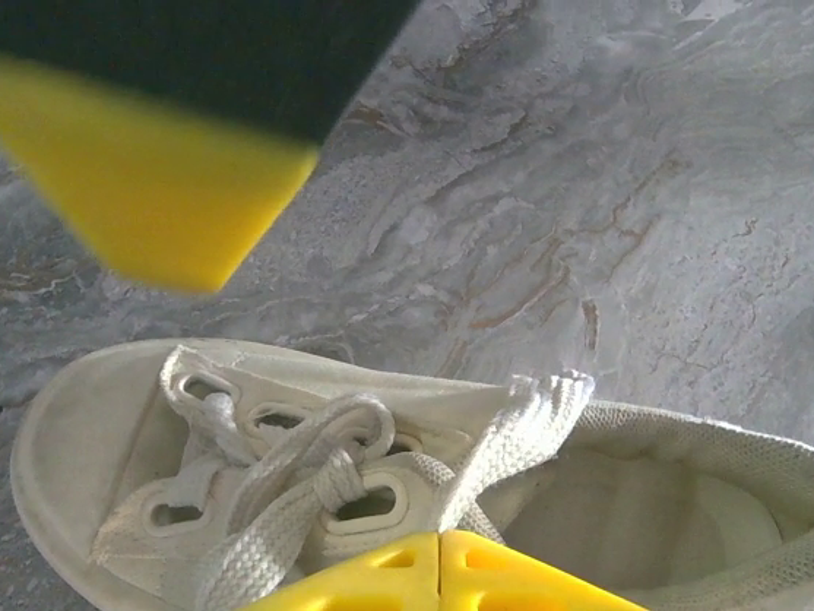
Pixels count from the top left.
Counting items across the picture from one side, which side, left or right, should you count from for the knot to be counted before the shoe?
right
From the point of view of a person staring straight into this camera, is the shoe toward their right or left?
right
